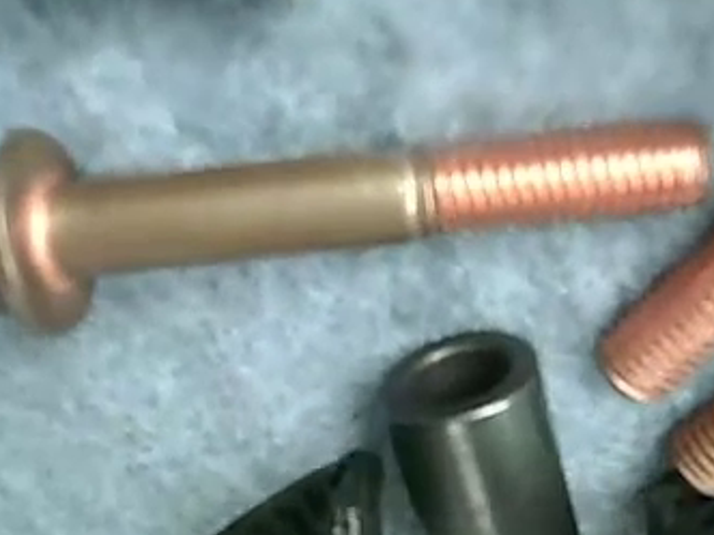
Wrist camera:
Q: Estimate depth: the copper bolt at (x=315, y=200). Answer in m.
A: I'd estimate 0.096m.
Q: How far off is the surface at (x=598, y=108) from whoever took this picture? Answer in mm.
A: I'd say 96mm.
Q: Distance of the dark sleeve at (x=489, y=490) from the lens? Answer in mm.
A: The camera is 103mm from the dark sleeve at (x=489, y=490).
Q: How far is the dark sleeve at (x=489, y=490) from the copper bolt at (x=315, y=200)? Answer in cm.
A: It comes to 3.6cm.
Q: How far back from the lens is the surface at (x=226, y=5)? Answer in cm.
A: I'd estimate 9.7cm.
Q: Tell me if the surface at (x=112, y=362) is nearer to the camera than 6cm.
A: No
